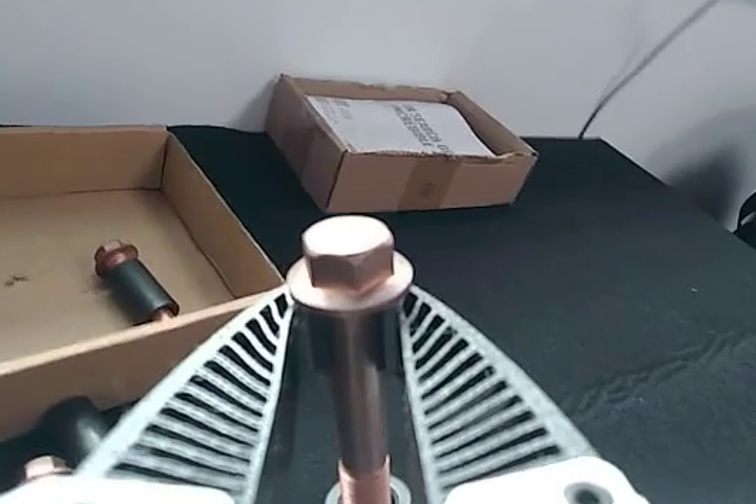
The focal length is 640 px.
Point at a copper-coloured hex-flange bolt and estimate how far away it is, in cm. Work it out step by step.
Pixel: (141, 296)
Edge pixels: (115, 297), (149, 272)
Span in the image = √((149 − 115)² + (297 − 272)²) = 42 px
Real span ≈ 2.1 cm
Depth = focal length × real span / span in the image = 640 × 2.1 / 42 = 32.0 cm
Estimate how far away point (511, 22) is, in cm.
61.0
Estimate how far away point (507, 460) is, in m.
0.084
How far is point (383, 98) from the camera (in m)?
0.558
